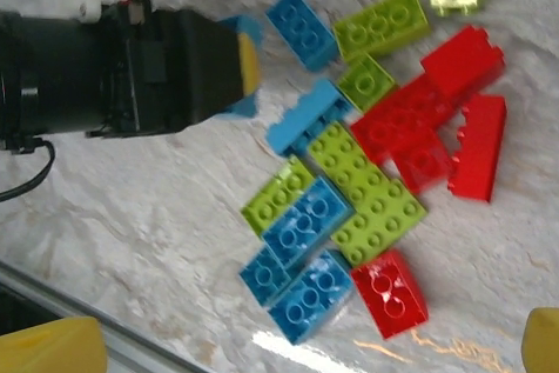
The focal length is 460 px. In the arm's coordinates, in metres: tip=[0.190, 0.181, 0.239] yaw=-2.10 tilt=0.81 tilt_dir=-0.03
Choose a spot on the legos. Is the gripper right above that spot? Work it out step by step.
Legos: pixel (365, 172)
Where the gripper would land: (473, 292)
Gap right in the image ≈ -0.062 m
Gap up in the image ≈ 0.082 m
Image right, in the arm's axes = (cos(yaw), sin(yaw)) = (cos(-2.10), sin(-2.10)) = (-0.505, -0.863)
Image up, in the arm's axes = (-sin(yaw), cos(yaw)) = (0.863, -0.505)
Move = gap right * image right + gap up * image up = -0.062 * (-0.505, -0.863) + 0.082 * (0.863, -0.505) = (0.102, 0.012) m
Goal = tip + move = (0.190, 0.181) + (0.102, 0.012) = (0.292, 0.193) m
Distance to move = sqrt(0.102^2 + 0.012^2) = 0.103 m
Lined up (within 0.02 m)? 0.103 >= 0.02, so no
